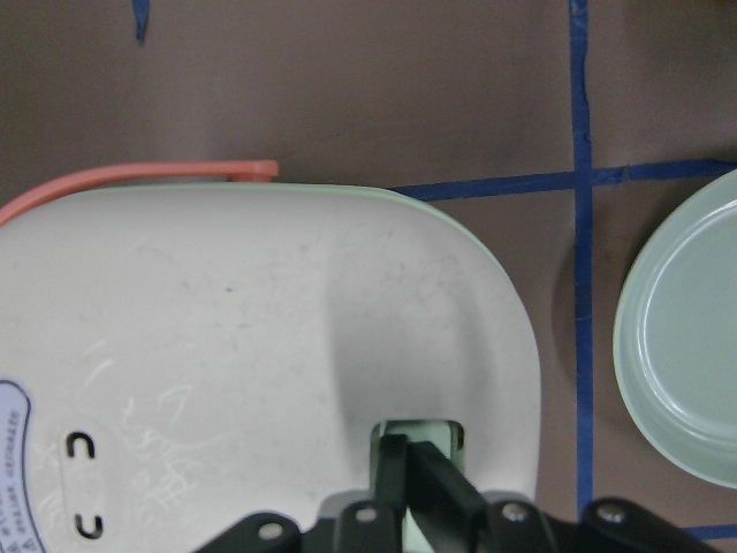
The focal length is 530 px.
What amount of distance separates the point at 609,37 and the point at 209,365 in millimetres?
281

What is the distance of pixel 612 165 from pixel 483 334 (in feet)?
0.687

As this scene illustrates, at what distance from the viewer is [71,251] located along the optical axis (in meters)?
0.147

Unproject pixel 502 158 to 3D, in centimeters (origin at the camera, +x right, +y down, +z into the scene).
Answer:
(7.5, -6.7, 31.2)

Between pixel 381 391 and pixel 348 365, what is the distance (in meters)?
0.012

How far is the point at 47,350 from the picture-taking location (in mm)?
147

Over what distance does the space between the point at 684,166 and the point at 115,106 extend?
13.20 inches

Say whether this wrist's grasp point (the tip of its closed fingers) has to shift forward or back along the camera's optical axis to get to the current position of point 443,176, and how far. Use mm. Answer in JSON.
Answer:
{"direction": "forward", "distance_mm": 155}

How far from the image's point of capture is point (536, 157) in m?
0.311

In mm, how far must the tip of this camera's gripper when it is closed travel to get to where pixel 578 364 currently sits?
210

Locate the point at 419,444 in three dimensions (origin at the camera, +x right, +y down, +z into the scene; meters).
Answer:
(0.013, 0.048, 0.150)

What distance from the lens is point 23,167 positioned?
0.320m

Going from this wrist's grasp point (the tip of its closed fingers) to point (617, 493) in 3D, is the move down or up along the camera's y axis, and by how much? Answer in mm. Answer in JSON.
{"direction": "down", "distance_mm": 86}

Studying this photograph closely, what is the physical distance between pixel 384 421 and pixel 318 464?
0.073 feet

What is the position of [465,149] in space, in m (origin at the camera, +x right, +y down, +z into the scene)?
(0.053, -0.072, 0.312)

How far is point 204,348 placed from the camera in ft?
0.479

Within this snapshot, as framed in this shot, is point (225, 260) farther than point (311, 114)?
No

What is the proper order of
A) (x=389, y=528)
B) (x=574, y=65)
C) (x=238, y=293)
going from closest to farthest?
(x=389, y=528) → (x=238, y=293) → (x=574, y=65)

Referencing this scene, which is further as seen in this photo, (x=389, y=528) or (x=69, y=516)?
(x=69, y=516)

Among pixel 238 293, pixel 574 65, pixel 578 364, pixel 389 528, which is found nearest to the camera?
pixel 389 528

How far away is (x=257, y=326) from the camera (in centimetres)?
14.5

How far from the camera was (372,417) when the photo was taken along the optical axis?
0.490ft

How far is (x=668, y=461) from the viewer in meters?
0.345

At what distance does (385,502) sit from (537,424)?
0.067 m

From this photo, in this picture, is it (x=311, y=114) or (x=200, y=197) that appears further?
(x=311, y=114)

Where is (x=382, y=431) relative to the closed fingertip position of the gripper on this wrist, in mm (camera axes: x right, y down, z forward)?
(-9, -14, -6)

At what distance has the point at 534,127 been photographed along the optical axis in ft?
1.011
